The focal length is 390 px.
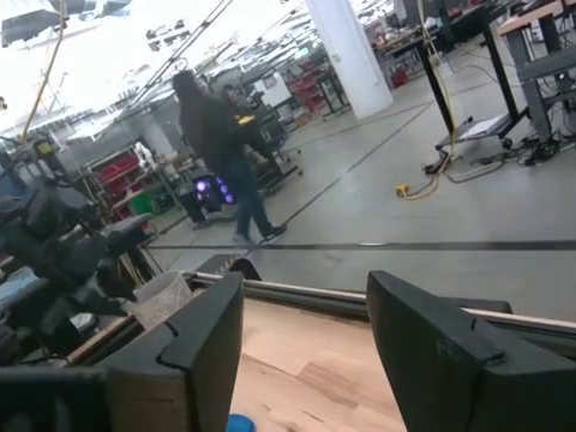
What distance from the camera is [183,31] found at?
187.86 inches

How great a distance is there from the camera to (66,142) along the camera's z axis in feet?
14.390

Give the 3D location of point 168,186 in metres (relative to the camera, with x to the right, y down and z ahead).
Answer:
(-1.545, -0.378, 4.938)

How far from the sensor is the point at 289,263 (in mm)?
2954

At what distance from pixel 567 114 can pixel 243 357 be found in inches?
117.85

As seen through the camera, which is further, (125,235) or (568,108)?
(568,108)

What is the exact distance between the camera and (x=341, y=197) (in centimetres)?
373.3

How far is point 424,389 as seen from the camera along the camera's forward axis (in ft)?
0.251

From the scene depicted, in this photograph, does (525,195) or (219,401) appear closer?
(219,401)

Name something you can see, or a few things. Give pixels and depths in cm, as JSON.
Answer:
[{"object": "table", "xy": [297, 377], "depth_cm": 42.4}]

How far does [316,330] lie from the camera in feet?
1.592

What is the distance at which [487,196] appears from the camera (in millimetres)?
2473

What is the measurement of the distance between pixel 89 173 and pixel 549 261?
4.564 metres

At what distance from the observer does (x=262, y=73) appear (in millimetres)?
5223

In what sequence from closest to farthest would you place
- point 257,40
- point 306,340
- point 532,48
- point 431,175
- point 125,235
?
point 306,340, point 125,235, point 532,48, point 431,175, point 257,40

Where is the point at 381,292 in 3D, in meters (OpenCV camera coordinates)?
(0.022, 0.019, 0.096)

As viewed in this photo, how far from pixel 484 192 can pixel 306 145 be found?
3.444 meters

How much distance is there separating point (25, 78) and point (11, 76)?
0.389ft
